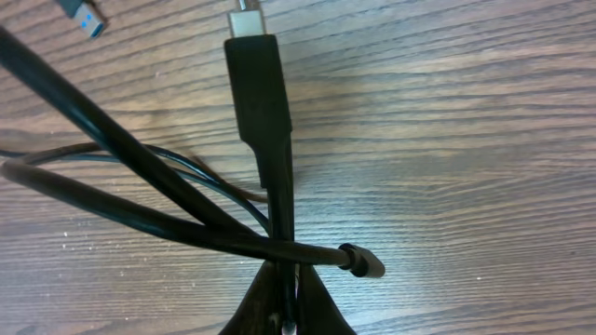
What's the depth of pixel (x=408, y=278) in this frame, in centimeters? 20.2 centimeters
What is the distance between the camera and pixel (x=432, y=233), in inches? 7.5 inches
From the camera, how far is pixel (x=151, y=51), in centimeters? 17.2 centimeters
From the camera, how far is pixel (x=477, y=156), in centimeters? 17.4 centimeters
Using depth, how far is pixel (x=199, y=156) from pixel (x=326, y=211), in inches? 3.4 inches
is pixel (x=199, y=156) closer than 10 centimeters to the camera no
